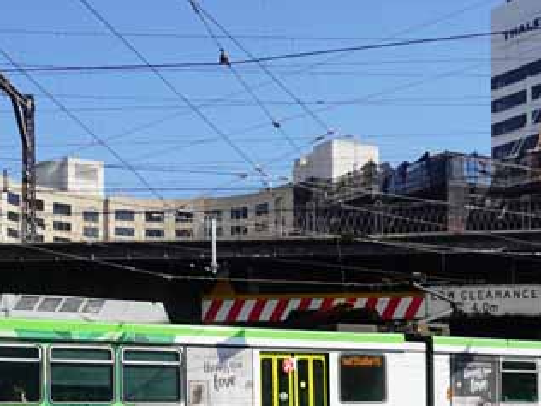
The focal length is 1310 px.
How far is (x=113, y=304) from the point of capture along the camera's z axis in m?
20.7

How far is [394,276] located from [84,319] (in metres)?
16.8

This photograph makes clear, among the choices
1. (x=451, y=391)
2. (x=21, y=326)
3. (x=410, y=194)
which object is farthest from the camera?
(x=410, y=194)

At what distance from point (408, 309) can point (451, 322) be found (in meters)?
2.16

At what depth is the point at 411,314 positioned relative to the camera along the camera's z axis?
3453cm

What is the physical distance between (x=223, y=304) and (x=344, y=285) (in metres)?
3.56

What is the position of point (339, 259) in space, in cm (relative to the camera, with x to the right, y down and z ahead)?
(181, 147, 3402)

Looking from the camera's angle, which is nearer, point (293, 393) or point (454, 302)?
point (293, 393)

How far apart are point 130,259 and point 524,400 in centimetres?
1190

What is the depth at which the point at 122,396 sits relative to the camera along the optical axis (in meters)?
20.1

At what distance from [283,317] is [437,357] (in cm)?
1077

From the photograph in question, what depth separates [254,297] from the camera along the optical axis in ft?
116

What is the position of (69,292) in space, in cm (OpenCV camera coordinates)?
(-543, 241, 3540)

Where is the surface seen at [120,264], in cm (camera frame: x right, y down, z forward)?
(-391, 161, 3419)

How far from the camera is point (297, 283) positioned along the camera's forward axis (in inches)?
1373

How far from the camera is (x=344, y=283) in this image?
114 ft

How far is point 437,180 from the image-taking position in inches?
2408

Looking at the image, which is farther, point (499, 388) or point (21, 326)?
point (499, 388)

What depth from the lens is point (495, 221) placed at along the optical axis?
4357cm

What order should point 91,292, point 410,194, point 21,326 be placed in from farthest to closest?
point 410,194 > point 91,292 > point 21,326

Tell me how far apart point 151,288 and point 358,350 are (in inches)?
542

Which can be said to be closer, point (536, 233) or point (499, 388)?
point (499, 388)

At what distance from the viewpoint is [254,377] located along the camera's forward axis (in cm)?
2148
